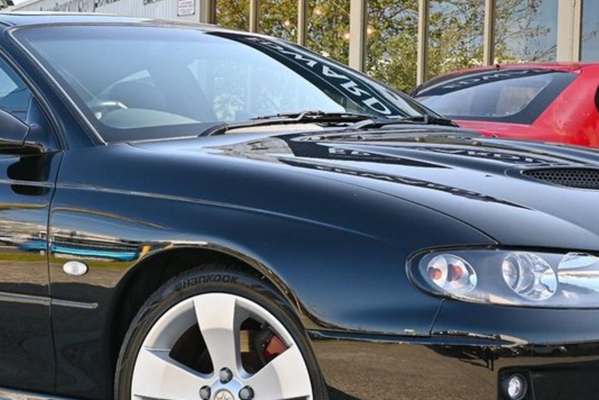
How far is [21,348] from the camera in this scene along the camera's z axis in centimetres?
413

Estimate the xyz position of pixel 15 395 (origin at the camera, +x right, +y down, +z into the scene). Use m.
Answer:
(-0.82, 0.57, 4.15)

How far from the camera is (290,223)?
3.58 metres

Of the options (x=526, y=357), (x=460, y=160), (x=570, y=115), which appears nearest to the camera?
(x=526, y=357)

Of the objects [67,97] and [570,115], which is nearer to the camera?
[67,97]

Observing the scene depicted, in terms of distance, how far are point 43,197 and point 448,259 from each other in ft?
4.32

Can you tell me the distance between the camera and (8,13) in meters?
4.95

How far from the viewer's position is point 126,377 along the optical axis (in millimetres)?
3825

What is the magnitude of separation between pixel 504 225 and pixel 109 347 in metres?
1.17

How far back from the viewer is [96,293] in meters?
3.93

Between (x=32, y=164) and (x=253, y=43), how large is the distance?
3.91ft

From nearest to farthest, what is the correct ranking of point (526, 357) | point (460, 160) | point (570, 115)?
point (526, 357) < point (460, 160) < point (570, 115)

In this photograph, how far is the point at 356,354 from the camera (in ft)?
11.2

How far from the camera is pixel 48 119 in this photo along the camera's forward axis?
427 centimetres

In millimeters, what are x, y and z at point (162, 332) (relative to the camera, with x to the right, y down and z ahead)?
(-356, 345, 3756)

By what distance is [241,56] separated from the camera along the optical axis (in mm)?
4937

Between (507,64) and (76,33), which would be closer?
(76,33)

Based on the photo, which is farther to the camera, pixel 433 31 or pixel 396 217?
pixel 433 31

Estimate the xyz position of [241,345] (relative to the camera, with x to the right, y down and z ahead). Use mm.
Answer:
(-149, 372, 3693)

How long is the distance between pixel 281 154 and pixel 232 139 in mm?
292

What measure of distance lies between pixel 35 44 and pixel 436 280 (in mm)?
1762

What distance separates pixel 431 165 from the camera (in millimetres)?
3908

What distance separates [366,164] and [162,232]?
0.57m
